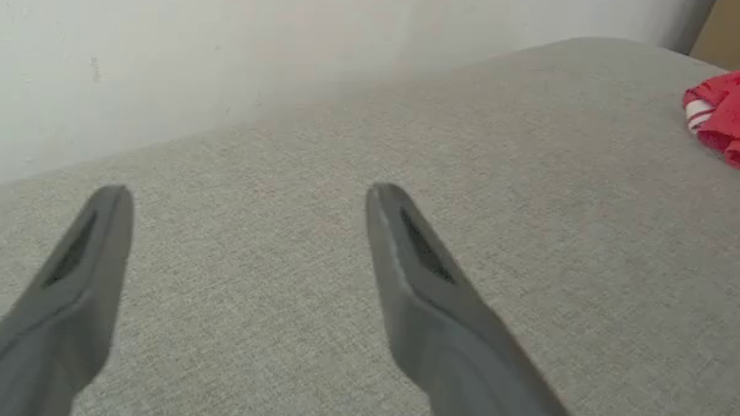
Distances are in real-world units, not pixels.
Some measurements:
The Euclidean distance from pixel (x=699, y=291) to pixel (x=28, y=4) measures 41cm.
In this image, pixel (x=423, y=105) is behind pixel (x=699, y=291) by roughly 12cm.
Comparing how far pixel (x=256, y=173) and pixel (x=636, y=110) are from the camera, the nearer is pixel (x=256, y=173).
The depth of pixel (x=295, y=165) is 34cm.
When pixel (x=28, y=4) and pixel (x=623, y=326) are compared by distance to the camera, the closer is pixel (x=623, y=326).
